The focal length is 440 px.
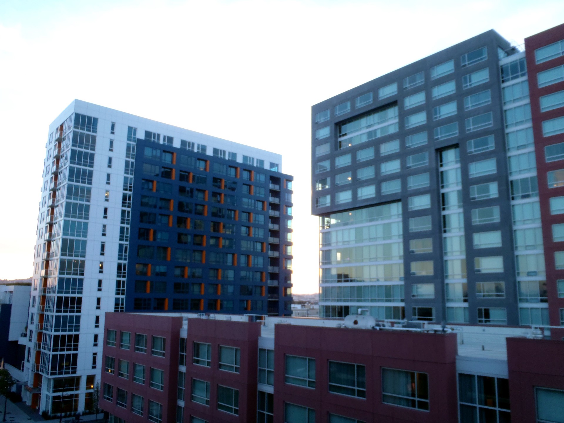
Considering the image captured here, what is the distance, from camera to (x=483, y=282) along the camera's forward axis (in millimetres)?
50500

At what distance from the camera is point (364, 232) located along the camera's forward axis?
64250mm

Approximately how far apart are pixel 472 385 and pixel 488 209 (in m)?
35.7

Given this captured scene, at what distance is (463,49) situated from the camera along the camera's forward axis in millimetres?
54656

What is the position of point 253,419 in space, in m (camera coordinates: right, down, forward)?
(-1.86, 13.62, 28.66)

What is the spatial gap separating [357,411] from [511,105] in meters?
42.9

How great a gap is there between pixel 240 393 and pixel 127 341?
17513mm

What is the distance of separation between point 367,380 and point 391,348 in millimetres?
2273

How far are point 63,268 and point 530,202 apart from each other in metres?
70.7

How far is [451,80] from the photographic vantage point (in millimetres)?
55469

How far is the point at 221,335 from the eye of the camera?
102ft

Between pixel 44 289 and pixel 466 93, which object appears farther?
pixel 44 289

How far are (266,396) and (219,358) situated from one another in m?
4.78

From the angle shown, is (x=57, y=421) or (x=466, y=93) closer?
(x=466, y=93)

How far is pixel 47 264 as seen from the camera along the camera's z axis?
79312 millimetres

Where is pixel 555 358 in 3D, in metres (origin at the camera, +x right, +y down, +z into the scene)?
(10.76, 5.78, 17.19)

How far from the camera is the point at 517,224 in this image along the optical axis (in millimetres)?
49344

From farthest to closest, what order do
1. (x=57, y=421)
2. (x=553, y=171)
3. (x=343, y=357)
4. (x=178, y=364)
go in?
(x=57, y=421) → (x=553, y=171) → (x=178, y=364) → (x=343, y=357)

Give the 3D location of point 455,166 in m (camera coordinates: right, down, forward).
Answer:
(21.75, -5.63, 54.94)

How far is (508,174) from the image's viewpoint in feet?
164

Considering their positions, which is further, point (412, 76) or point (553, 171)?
point (412, 76)

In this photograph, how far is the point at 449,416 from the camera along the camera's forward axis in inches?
759

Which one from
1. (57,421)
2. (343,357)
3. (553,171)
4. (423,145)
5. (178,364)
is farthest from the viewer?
(57,421)
